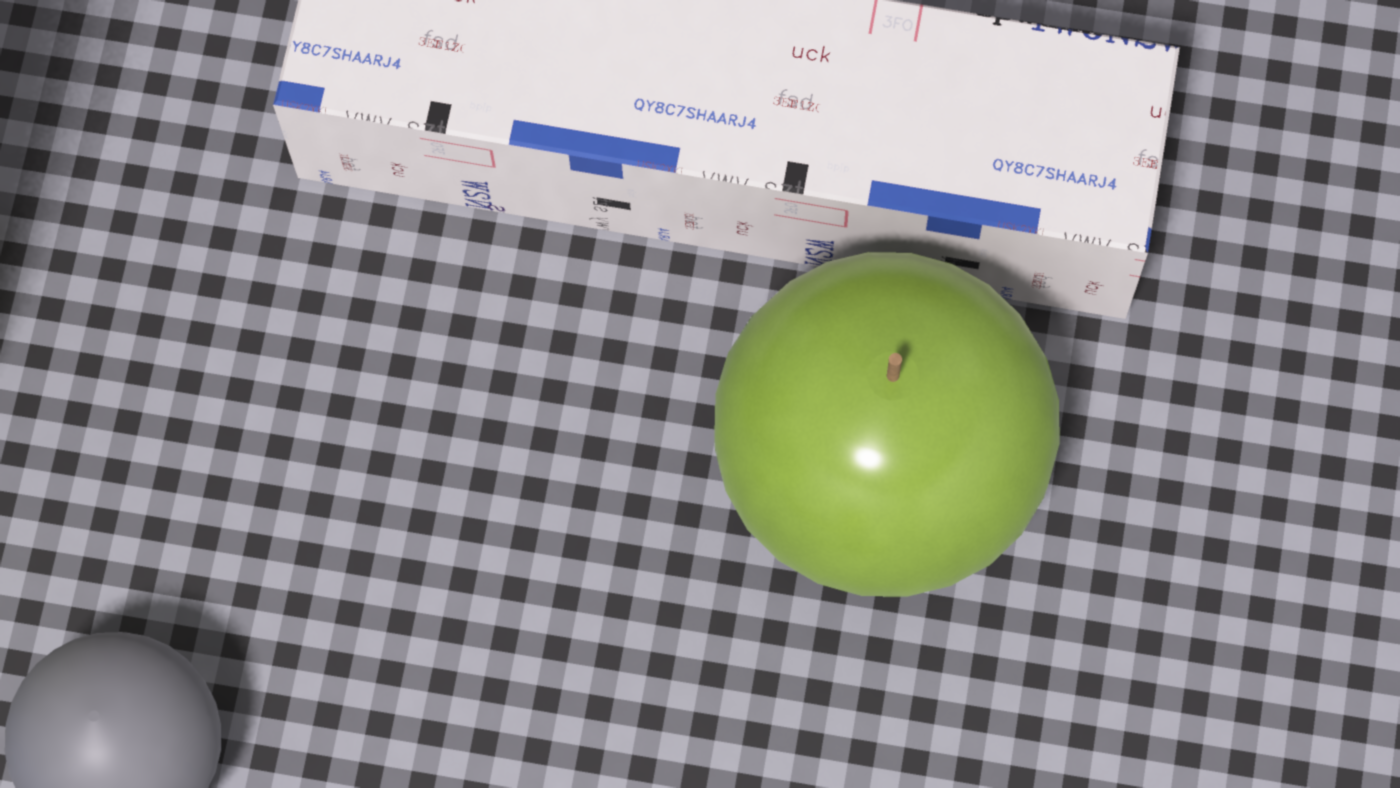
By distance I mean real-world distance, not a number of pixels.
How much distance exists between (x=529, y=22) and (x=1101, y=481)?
0.154m

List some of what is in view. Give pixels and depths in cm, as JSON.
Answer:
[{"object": "ball", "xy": [113, 718], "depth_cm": 64.9}]

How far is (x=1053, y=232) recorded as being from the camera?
2.223ft

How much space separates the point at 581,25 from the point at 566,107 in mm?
19

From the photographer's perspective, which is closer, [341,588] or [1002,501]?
[1002,501]

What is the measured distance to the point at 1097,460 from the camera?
0.707 metres

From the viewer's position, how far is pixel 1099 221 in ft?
2.225

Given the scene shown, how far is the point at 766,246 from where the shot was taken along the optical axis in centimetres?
71.4

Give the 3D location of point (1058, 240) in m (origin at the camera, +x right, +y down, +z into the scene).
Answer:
(0.073, -0.031, 0.679)

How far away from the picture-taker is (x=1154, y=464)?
0.707 metres

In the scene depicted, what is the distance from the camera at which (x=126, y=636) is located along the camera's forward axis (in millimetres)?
666

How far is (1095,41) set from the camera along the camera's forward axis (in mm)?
690

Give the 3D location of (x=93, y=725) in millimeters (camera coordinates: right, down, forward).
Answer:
(-118, 64, 648)

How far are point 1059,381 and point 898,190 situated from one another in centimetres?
6.2

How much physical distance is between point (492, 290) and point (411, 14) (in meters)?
0.064

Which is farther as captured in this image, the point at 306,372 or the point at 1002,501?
the point at 306,372

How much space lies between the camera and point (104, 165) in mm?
730
